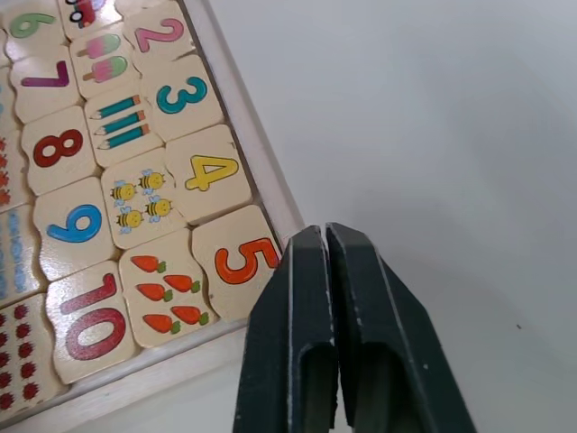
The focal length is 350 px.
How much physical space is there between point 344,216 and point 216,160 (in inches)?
2.08

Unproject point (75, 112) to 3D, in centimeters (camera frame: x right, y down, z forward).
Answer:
(-9.0, -4.3, 14.7)

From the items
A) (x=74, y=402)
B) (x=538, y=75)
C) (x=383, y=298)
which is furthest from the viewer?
(x=538, y=75)

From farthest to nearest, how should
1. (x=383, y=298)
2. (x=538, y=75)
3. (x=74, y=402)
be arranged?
(x=538, y=75) → (x=74, y=402) → (x=383, y=298)

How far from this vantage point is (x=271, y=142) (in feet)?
0.448

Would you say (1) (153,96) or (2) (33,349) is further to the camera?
(1) (153,96)

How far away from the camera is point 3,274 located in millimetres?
128

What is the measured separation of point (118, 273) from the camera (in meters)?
0.124

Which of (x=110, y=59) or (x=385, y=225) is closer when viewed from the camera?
(x=385, y=225)

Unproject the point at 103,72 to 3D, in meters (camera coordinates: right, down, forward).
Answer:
(-0.081, -0.062, 0.152)

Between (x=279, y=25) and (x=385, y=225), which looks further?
(x=279, y=25)

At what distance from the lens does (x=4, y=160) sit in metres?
0.144

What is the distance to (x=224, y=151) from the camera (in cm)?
13.5

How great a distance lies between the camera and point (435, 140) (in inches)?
5.13

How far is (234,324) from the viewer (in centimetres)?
11.7

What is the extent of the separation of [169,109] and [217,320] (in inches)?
3.38

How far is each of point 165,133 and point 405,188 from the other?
9.5 centimetres

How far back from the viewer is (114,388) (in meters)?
0.114

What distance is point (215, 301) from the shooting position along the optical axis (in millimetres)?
119

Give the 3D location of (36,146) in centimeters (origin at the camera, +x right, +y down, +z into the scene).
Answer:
(-10.4, -2.8, 14.3)

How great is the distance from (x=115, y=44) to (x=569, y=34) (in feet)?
0.627

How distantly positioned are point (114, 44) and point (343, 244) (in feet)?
0.471
